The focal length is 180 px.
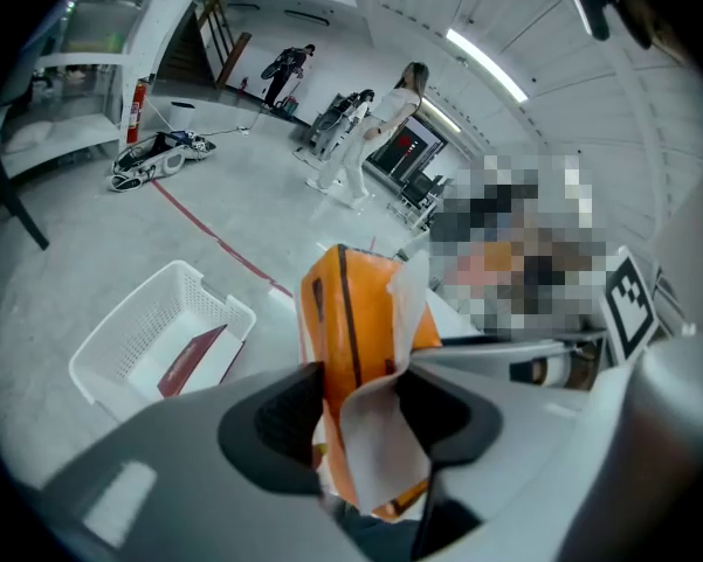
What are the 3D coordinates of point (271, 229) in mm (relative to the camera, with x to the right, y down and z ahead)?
(-444, -284, 918)

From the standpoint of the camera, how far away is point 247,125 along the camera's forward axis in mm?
1671

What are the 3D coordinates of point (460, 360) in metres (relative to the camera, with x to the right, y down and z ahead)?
(0.067, 0.050, 0.094)

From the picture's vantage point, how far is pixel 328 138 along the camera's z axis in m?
2.610

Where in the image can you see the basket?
[131,327]

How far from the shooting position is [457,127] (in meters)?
2.909

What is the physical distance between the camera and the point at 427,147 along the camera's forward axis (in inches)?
192.51

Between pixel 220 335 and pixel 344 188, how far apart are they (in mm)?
2451

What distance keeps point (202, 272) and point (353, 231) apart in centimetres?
120.1

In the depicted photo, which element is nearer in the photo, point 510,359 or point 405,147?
point 510,359

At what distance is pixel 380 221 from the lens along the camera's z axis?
2261 mm

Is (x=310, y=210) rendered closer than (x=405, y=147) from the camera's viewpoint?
Yes

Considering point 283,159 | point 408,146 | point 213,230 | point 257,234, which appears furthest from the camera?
point 408,146

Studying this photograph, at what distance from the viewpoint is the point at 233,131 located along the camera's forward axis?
150.4 centimetres

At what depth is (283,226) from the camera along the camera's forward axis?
1.001 m

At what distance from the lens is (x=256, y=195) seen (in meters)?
1.026

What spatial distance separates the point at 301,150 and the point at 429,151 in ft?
15.864

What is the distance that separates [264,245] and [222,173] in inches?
29.16
